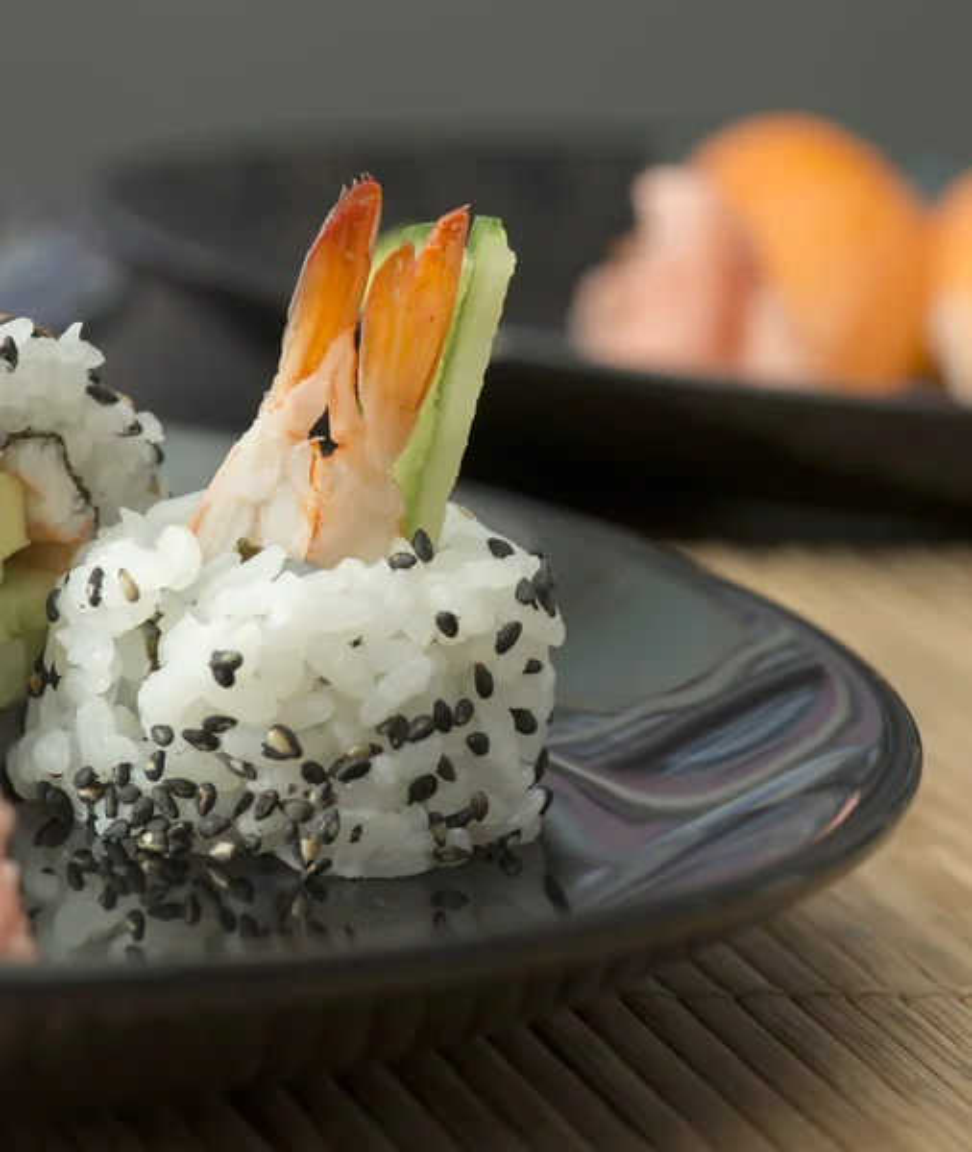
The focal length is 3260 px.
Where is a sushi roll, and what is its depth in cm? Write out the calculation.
Pixel: (319, 600)
Edge pixels: (221, 859), (463, 214)
Apparent size = √((463 - 221)² + (859 - 214)²) = 689 px
Actual size ≈ 6.2 cm
Depth = focal length × actual size / apparent size = 3260 × 6.2 / 689 = 29.3 cm
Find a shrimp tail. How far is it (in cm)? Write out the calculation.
Pixel: (408, 333)
Edge pixels: (375, 463), (444, 216)
Apparent size = √((444 - 375)² + (463 - 216)²) = 256 px
Actual size ≈ 2.3 cm
Depth = focal length × actual size / apparent size = 3260 × 2.3 / 256 = 29.3 cm
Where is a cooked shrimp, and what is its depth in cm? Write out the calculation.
Pixel: (344, 386)
Edge pixels: (279, 544), (460, 210)
Apparent size = √((460 - 279)² + (544 - 210)²) = 380 px
Actual size ≈ 3.4 cm
Depth = focal length × actual size / apparent size = 3260 × 3.4 / 380 = 29.2 cm
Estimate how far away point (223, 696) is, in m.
0.291
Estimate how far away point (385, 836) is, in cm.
29.3
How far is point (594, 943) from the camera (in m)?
0.248
